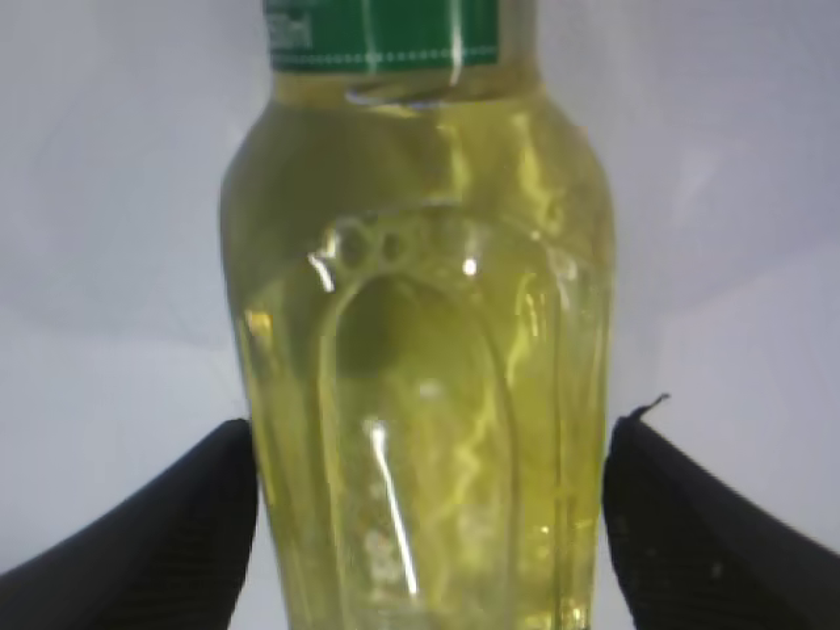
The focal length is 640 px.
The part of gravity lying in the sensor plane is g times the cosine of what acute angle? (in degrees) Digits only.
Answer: 63
